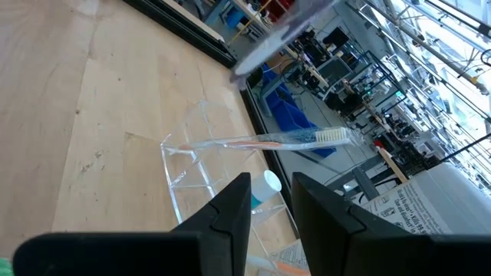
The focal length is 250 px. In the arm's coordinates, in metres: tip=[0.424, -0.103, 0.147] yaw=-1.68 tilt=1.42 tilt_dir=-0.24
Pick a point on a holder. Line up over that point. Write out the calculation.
Holder: at (192, 165)
Going straight down, the gripper lands: below the picture
Error right in the picture ≈ 0.018 m
Error up in the picture ≈ 0.159 m
Picture right, in the arm's axes = (cos(yaw), sin(yaw)) = (cos(-1.68), sin(-1.68)) = (-0.109, -0.994)
Picture up, in the arm's axes = (-sin(yaw), cos(yaw)) = (0.994, -0.109)
Move = error right * picture right + error up * picture up = 0.018 * (-0.109, -0.994) + 0.159 * (0.994, -0.109) = (0.156, -0.035) m
Goal = tip + move = (0.424, -0.103) + (0.156, -0.035) = (0.580, -0.138) m
Distance to move = sqrt(0.156^2 + (-0.035)^2) = 0.160 m
Lined up already (within 0.02 m)? 0.160 >= 0.02, so no
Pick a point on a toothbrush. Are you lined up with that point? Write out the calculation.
Toothbrush: at (268, 141)
Going straight down, the gripper lands: below the picture
Error right in the picture ≈ 0.054 m
Error up in the picture ≈ 0.141 m
Picture right, in the arm's axes = (cos(yaw), sin(yaw)) = (cos(-1.68), sin(-1.68)) = (-0.109, -0.994)
Picture up, in the arm's axes = (-sin(yaw), cos(yaw)) = (0.994, -0.109)
Move = error right * picture right + error up * picture up = 0.054 * (-0.109, -0.994) + 0.141 * (0.994, -0.109) = (0.134, -0.069) m
Goal = tip + move = (0.424, -0.103) + (0.134, -0.069) = (0.558, -0.172) m
Distance to move = sqrt(0.134^2 + (-0.069)^2) = 0.151 m
Lined up (within 0.02 m)? 0.151 >= 0.02, so no
